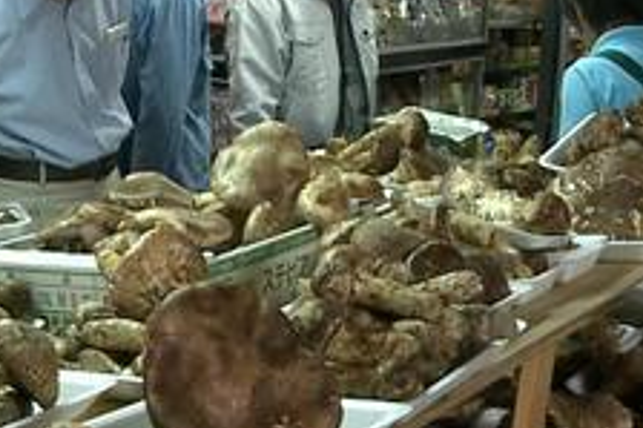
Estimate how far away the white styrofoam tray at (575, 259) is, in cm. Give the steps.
Edge pixels: (553, 270), (605, 237)
Real span: about 10.1 cm
Span in the image = sqrt((605 - 553)^2 + (270 - 237)^2) = 62 px
Focal length: about 1470 px
Distance from the camera = focal length * real span / span in the image = 1470 * 10.1 / 62 = 239.5 cm
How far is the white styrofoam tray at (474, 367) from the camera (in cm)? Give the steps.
Edge pixels: (516, 316), (431, 420)
Real span: about 17.7 cm
Span in the image = sqrt((516 - 431)^2 + (420 - 316)^2) = 134 px
Distance from the camera = focal length * real span / span in the image = 1470 * 17.7 / 134 = 194.2 cm
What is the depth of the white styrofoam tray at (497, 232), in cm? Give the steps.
Edge pixels: (404, 195), (568, 247)
Real span: about 28.0 cm
Span in the image = sqrt((568 - 404)^2 + (247 - 195)^2) = 172 px
Distance from the camera = focal length * real span / span in the image = 1470 * 28.0 / 172 = 239.3 cm
